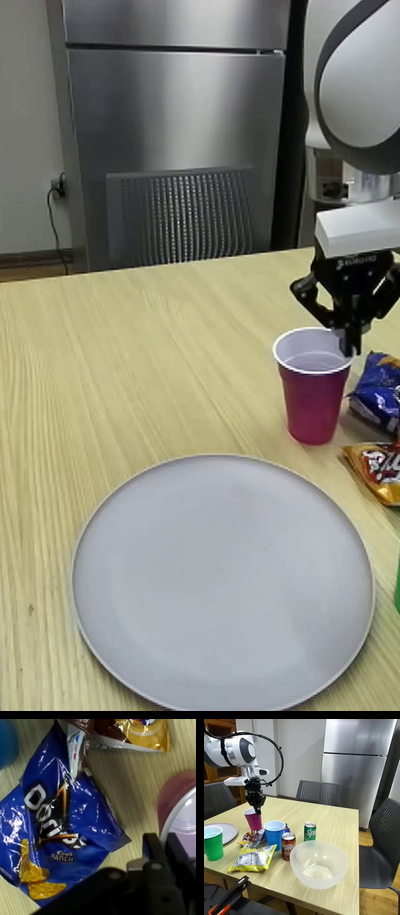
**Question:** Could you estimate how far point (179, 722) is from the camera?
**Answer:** 0.256 metres

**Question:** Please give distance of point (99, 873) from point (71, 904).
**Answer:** 0.022 metres

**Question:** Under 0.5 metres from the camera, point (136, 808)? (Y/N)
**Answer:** Y

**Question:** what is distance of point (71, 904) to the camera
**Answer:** 0.102 metres

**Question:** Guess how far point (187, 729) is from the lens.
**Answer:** 0.257 metres

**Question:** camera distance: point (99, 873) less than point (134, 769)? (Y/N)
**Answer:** Y

